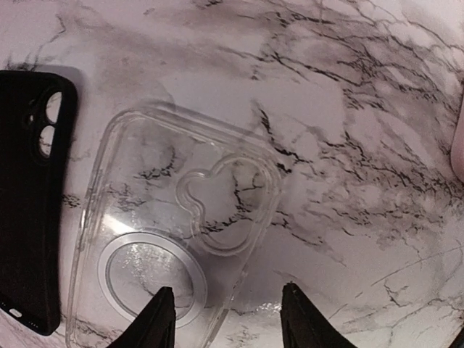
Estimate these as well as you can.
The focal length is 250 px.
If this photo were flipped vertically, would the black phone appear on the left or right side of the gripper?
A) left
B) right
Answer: A) left
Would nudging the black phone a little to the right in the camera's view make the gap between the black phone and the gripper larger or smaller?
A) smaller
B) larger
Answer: A) smaller
